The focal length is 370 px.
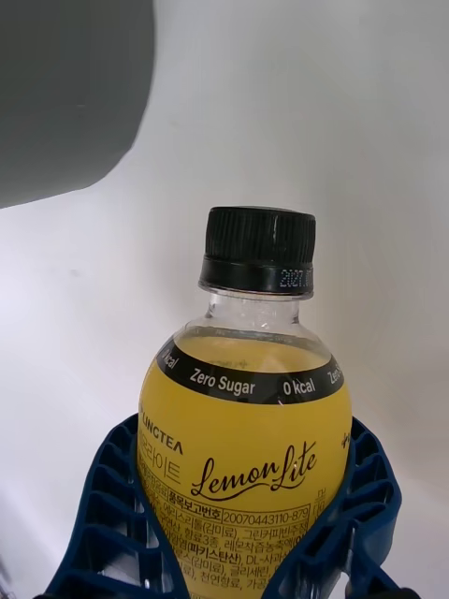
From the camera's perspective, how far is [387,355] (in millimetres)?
170

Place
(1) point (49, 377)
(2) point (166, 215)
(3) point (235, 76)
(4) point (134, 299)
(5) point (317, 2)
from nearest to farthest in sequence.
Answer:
(5) point (317, 2), (3) point (235, 76), (2) point (166, 215), (4) point (134, 299), (1) point (49, 377)

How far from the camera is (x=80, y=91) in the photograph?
142mm

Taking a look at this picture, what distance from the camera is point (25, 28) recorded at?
113mm

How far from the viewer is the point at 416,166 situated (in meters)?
0.139

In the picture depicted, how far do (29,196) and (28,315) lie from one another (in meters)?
0.165

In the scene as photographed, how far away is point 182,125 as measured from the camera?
7.09 inches

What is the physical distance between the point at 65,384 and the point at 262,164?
0.825 feet

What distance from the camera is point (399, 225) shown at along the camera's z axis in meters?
0.149

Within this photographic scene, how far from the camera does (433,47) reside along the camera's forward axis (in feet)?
0.411

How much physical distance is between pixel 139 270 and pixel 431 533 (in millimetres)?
216

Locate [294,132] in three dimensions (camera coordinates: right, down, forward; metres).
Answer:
(0.030, -0.072, 0.157)

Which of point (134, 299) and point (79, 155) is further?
point (134, 299)

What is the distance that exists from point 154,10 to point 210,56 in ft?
0.111

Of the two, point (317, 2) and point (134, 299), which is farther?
point (134, 299)

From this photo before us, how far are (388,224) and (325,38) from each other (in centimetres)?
7.6

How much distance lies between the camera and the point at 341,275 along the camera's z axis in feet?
0.550

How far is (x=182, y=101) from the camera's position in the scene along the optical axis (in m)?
0.176

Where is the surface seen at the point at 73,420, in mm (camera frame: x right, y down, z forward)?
(-135, 109, 329)

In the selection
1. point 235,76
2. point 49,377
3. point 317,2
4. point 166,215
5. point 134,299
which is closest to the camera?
point 317,2

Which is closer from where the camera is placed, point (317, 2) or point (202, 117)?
point (317, 2)

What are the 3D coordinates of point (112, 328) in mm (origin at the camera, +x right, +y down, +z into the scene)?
(-78, 20, 259)

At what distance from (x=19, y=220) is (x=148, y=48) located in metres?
0.164
